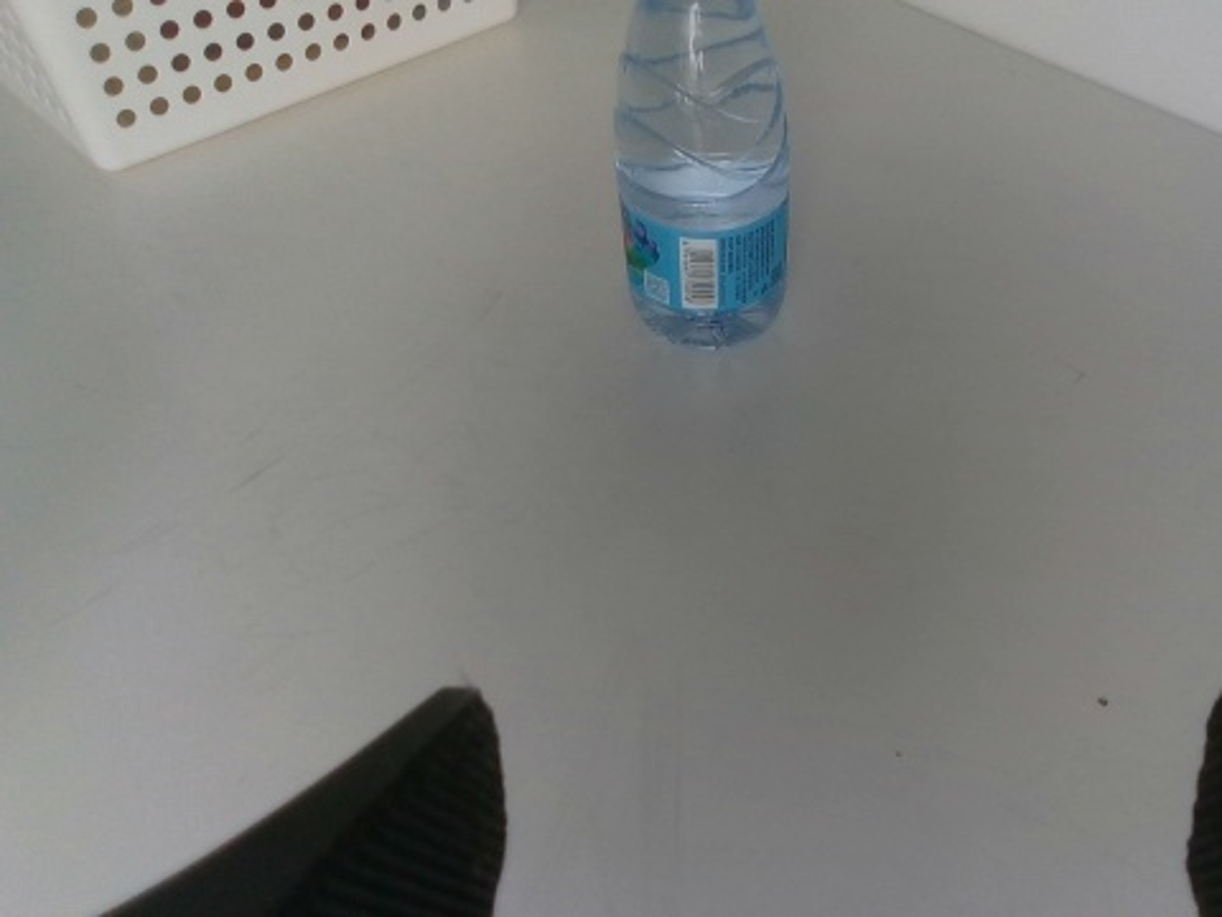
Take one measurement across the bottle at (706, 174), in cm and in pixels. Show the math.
Physical size ≈ 6.3 cm
Opposite edges: (617, 174), (787, 174)
Size in pixels = 787 - 617 = 170 px
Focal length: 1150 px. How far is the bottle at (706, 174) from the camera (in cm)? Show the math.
Depth = focal length * physical size / size in pixels = 1150 * 6.3 / 170 = 42.6 cm
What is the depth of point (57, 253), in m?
0.497
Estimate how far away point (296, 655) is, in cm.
35.8
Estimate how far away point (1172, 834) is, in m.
0.330
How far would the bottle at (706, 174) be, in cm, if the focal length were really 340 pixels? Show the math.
Depth = focal length * physical size / size in pixels = 340 * 6.3 / 170 = 12.6 cm
